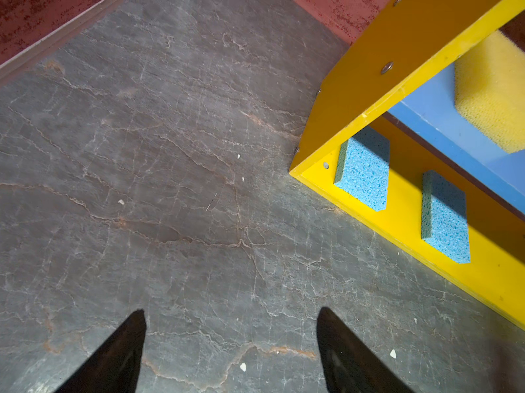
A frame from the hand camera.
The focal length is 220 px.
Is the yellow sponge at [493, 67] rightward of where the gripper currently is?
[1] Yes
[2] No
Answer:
1
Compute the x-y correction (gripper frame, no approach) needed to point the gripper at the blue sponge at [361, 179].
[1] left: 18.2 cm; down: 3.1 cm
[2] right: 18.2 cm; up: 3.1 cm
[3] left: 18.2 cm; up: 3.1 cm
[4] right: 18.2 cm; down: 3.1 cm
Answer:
4
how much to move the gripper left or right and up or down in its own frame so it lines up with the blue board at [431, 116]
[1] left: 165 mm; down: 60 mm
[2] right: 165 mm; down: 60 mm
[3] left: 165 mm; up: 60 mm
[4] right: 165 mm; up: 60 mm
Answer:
4
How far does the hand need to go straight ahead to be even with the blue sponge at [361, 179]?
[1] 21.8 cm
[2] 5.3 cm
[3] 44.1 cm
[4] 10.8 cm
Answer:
1
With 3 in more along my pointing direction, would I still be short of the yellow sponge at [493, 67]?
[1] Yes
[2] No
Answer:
1
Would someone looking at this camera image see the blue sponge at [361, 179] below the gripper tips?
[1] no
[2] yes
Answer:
1
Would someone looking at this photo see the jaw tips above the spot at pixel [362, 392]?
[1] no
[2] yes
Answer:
2
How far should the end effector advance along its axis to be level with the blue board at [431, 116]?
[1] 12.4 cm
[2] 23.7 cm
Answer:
1
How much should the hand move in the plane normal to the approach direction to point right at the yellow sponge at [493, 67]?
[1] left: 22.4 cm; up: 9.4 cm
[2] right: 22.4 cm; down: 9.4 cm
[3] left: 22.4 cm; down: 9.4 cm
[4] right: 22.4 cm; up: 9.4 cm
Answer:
4
